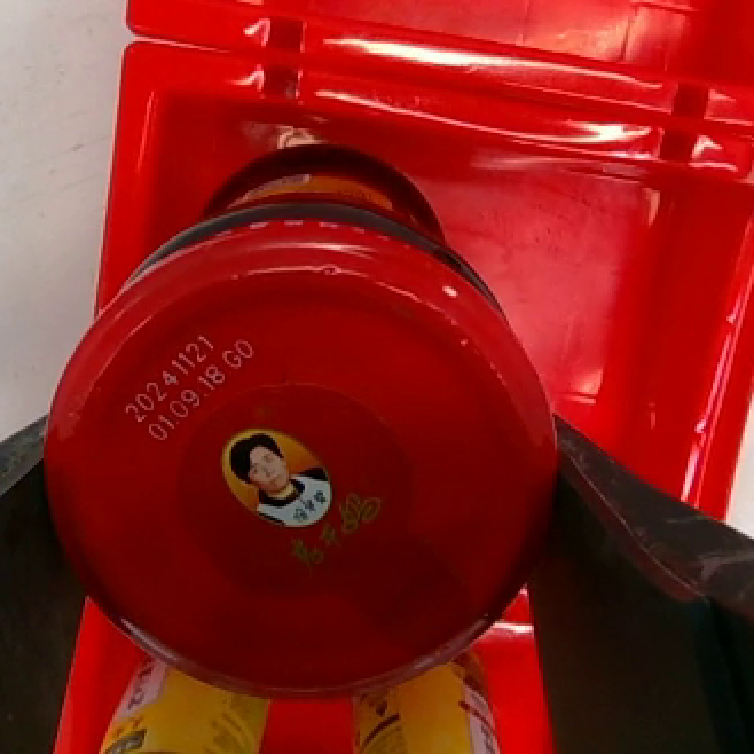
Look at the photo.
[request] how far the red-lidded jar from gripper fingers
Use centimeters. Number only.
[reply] 3.2
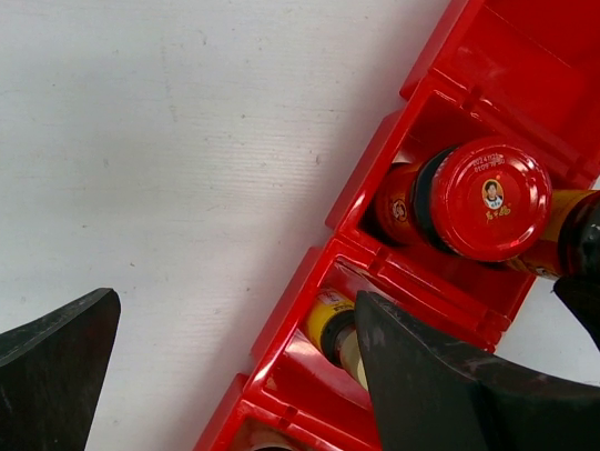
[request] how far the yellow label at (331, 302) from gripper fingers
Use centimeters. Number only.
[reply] 14.2
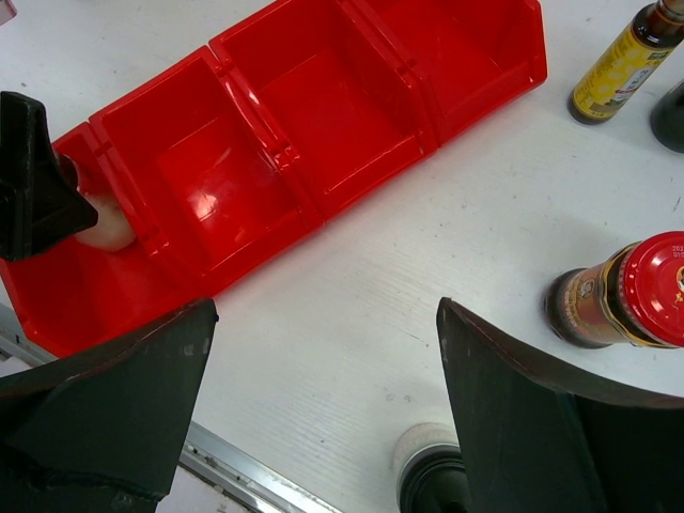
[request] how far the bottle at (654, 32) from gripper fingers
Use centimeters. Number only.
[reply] 32.0
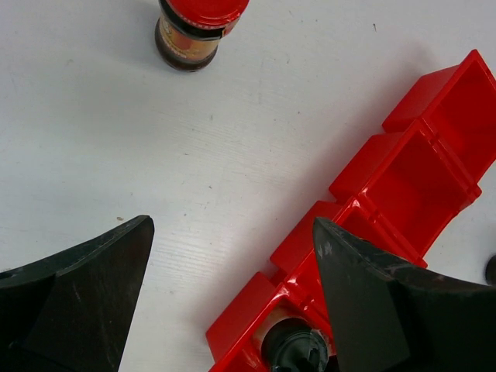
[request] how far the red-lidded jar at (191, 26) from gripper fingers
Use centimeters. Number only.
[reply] 16.3
